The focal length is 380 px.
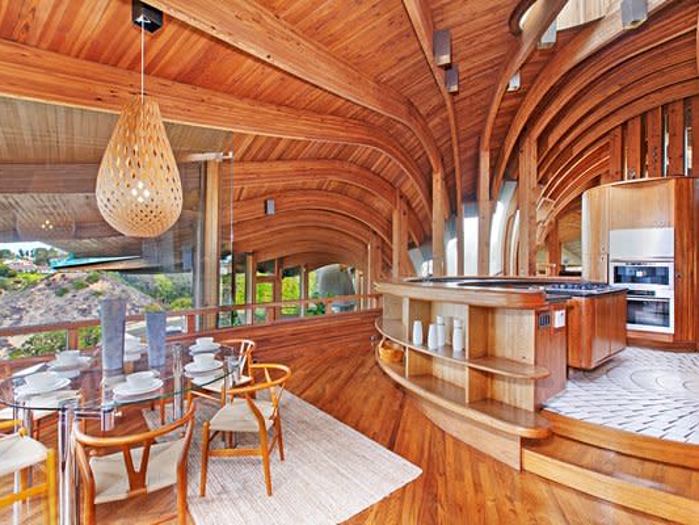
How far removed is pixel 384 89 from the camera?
4.66m

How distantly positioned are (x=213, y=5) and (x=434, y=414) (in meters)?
3.73

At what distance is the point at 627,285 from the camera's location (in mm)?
5359

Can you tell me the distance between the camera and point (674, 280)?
5.02 m

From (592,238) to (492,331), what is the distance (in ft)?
11.6

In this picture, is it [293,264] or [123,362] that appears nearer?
[123,362]

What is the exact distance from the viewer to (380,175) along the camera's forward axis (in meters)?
8.37

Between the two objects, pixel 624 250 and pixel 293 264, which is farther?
pixel 293 264

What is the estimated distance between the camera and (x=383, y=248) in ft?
40.6

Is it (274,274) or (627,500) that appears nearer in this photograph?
(627,500)

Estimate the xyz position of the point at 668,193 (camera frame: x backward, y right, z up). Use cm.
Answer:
(-508, 406, 88)

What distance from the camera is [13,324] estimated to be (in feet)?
10.4

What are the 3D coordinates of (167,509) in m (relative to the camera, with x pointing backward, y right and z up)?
(-2.31, -1.13, -1.53)

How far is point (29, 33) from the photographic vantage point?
247 centimetres

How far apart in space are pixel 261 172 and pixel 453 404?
4.31m

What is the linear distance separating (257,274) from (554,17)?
29.1 feet

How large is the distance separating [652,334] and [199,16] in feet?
20.3

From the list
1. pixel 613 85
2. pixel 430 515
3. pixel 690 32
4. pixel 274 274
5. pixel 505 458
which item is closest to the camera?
pixel 430 515

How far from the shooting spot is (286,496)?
2447mm

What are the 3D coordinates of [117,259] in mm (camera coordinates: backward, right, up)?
(-3655, -2279, 32)

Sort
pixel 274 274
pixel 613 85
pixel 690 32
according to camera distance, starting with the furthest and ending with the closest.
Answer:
pixel 274 274 → pixel 613 85 → pixel 690 32

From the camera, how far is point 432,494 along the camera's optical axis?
8.19ft

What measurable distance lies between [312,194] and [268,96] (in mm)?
4031
